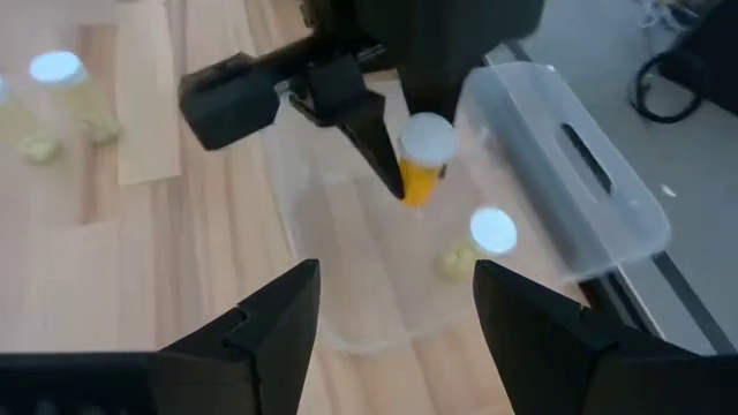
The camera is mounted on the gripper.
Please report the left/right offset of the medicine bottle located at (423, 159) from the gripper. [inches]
Best guess: 0.6 in right.
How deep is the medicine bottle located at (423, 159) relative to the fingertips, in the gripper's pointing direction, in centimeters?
7.8 cm.
